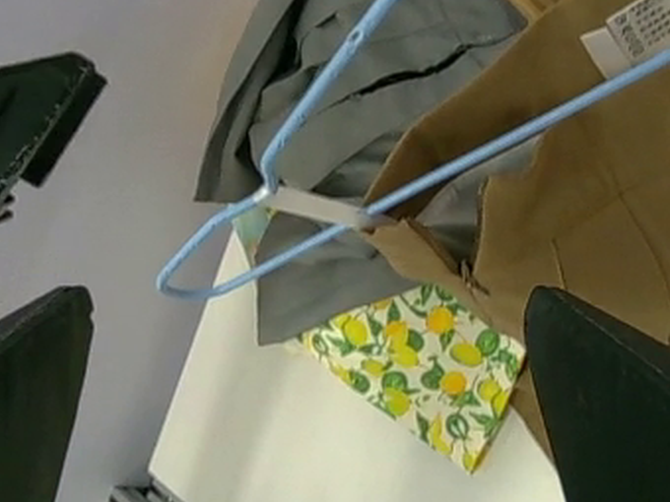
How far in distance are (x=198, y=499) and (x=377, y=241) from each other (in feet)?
2.116

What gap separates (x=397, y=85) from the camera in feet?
1.908

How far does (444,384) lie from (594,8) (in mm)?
390

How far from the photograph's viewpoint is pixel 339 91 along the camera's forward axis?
23.46 inches

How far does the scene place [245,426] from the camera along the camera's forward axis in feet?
2.678

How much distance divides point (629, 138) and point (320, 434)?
1.671 feet

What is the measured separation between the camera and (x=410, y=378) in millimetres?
634

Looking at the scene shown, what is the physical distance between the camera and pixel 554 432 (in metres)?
0.137

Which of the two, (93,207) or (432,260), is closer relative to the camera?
(432,260)

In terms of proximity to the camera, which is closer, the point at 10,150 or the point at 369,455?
the point at 10,150

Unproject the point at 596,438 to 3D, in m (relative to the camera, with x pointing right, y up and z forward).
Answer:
(0.039, -0.028, 0.117)

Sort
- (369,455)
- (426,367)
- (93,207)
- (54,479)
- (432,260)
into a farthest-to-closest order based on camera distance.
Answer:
(93,207), (369,455), (426,367), (432,260), (54,479)

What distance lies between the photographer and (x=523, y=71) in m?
0.291

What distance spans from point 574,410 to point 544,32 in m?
0.200

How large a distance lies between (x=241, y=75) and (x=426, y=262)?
427mm

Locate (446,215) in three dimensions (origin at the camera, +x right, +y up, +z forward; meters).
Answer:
(0.041, 0.013, 0.288)

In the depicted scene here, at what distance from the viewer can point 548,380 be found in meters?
0.140

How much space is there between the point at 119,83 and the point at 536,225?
62.7 cm

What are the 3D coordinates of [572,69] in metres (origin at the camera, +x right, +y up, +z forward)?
(0.092, 0.070, 0.296)

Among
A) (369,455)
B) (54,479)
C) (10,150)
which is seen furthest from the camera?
(369,455)

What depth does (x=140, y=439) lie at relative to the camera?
94.6cm

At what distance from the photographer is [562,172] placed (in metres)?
0.294

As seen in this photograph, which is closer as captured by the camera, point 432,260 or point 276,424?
point 432,260
